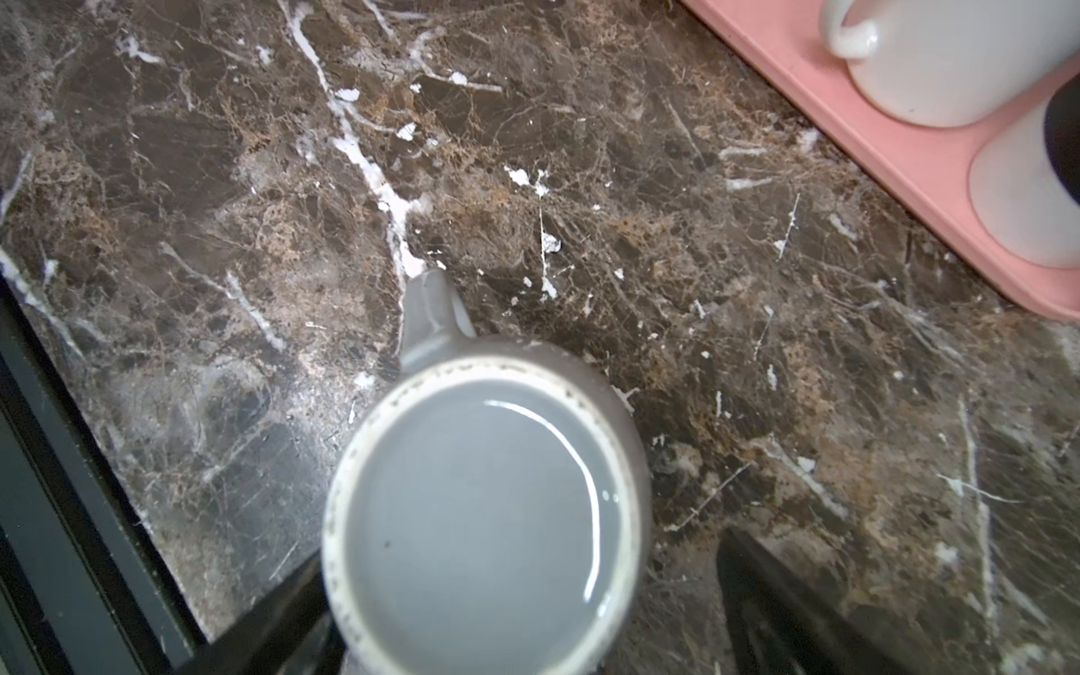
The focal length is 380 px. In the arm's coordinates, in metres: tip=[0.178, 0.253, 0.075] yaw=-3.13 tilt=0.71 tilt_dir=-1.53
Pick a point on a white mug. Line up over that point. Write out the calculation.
White mug: pixel (943, 59)
Spot straight below the gripper: (539, 503)
Error right in the image ~ 0.172 m
Error up in the image ~ 0.170 m
Image right, in the arm's axes = (cos(yaw), sin(yaw)) = (cos(-3.13), sin(-3.13)) = (-1.000, -0.012)
Image up, in the arm's axes = (-sin(yaw), cos(yaw)) = (0.012, -1.000)
Move = error right * image right + error up * image up = 0.172 * (-1.000, -0.012) + 0.170 * (0.012, -1.000) = (-0.170, -0.172) m
New position = tip + move = (0.178, 0.253) + (-0.170, -0.172) = (0.008, 0.081) m
Length of the move = sqrt((-0.170)**2 + (-0.172)**2) = 0.242 m
Lined up before the move (within 0.02 m)? 0.242 >= 0.02, so no
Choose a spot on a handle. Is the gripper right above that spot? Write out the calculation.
Handle: pixel (849, 40)
Spot straight below the gripper: (539, 503)
Error right in the image ~ 0.142 m
Error up in the image ~ 0.188 m
Image right, in the arm's axes = (cos(yaw), sin(yaw)) = (cos(-3.13), sin(-3.13)) = (-1.000, -0.012)
Image up, in the arm's axes = (-sin(yaw), cos(yaw)) = (0.012, -1.000)
Move = error right * image right + error up * image up = 0.142 * (-1.000, -0.012) + 0.188 * (0.012, -1.000) = (-0.140, -0.190) m
New position = tip + move = (0.178, 0.253) + (-0.140, -0.190) = (0.038, 0.063) m
Length of the move = sqrt((-0.140)**2 + (-0.190)**2) = 0.236 m
Lined up (within 0.02 m)? 0.236 >= 0.02, so no
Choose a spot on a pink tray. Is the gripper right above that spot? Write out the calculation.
Pink tray: pixel (917, 158)
Spot straight below the gripper: (539, 503)
Error right in the image ~ 0.187 m
Error up in the image ~ 0.150 m
Image right, in the arm's axes = (cos(yaw), sin(yaw)) = (cos(-3.13), sin(-3.13)) = (-1.000, -0.012)
Image up, in the arm's axes = (-sin(yaw), cos(yaw)) = (0.012, -1.000)
Move = error right * image right + error up * image up = 0.187 * (-1.000, -0.012) + 0.150 * (0.012, -1.000) = (-0.185, -0.152) m
New position = tip + move = (0.178, 0.253) + (-0.185, -0.152) = (-0.007, 0.101) m
Length of the move = sqrt((-0.185)**2 + (-0.152)**2) = 0.239 m
Lined up (within 0.02 m)? 0.239 >= 0.02, so no
